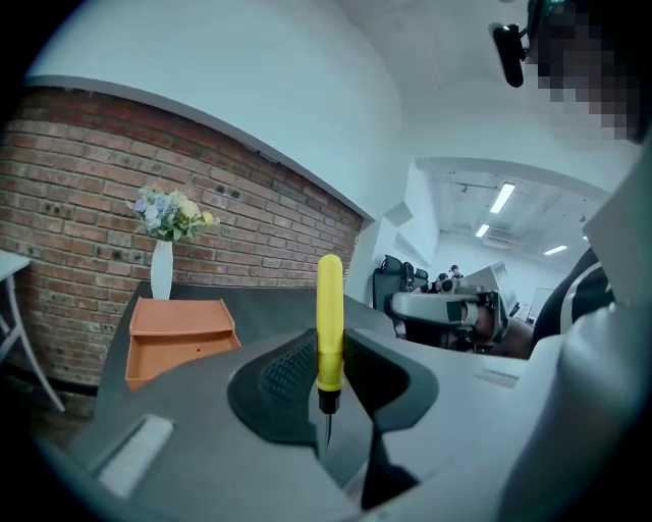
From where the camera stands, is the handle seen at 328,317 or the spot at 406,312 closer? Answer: That's the handle seen at 328,317.
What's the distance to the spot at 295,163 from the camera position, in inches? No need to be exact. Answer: Roughly 26 inches from the viewpoint.
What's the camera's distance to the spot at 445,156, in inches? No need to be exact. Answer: About 39 inches from the camera.
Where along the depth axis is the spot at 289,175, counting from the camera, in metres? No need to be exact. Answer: It's roughly 0.77 metres from the lens.
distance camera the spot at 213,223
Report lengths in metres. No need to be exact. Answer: I'd estimate 0.45 metres.
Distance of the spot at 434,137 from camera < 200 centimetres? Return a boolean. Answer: True
